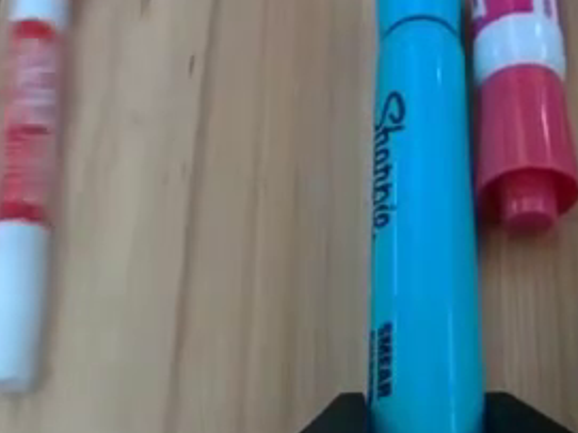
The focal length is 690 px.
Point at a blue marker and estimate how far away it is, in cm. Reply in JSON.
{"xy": [427, 391], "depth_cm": 9.7}
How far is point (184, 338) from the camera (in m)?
0.125
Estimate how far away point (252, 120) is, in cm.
14.3
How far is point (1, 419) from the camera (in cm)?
12.2
